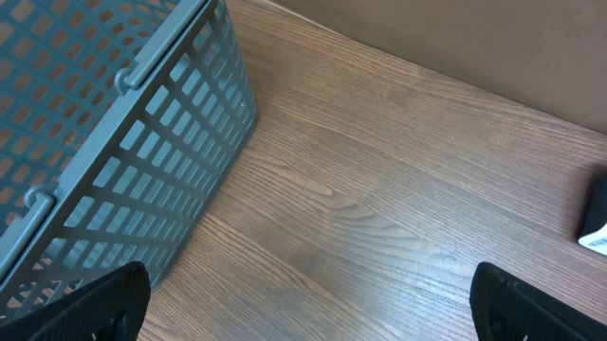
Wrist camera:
Left or right: which way must the jaws travel to line up with the basket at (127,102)?
left
Could you estimate how far the basket is from the camera?
8.8 inches
From the gripper's perspective, how far above or below its aim is the basket?
up 0.8 inches
